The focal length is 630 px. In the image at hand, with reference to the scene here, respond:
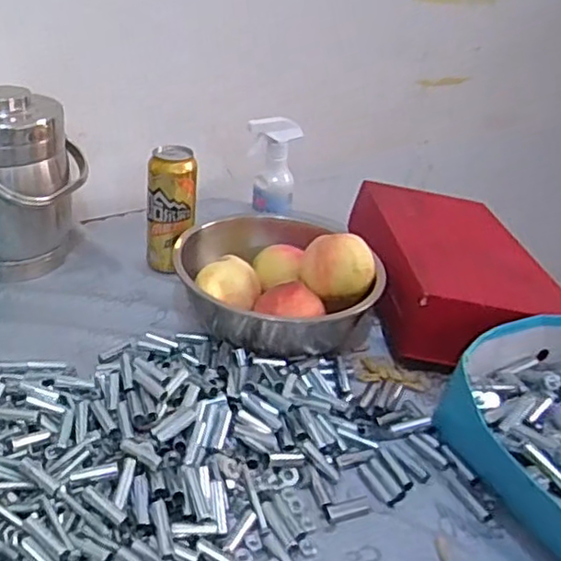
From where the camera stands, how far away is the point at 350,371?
72.3 cm

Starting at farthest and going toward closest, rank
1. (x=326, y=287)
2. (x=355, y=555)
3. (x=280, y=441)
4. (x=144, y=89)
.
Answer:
(x=144, y=89)
(x=326, y=287)
(x=280, y=441)
(x=355, y=555)

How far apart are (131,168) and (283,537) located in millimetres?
630

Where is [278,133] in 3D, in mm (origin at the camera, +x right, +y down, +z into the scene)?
(-8, -216, 896)

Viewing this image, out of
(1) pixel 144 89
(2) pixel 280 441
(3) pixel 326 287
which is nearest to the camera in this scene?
(2) pixel 280 441

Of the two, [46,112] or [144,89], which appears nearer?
[46,112]

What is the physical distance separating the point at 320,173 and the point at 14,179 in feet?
2.245

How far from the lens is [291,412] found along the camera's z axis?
0.629 m

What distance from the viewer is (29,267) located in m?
0.818

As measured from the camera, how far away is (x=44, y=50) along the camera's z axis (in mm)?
818

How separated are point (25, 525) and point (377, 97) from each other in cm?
109.2

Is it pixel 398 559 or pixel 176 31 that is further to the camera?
pixel 176 31

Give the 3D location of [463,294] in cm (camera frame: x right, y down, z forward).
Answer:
(18.5, 0.7, 72.3)

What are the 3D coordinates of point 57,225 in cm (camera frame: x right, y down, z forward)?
(-30.6, -7.6, 81.4)

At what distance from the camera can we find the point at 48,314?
744mm

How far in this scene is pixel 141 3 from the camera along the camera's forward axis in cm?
88.5

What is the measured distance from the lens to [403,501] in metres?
0.601

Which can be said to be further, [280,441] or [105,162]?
[105,162]

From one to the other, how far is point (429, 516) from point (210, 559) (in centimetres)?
19.4

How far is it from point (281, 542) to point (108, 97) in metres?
0.662

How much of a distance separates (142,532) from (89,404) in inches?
4.80

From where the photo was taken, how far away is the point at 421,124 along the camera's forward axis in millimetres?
1354

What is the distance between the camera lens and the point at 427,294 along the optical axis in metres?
0.700
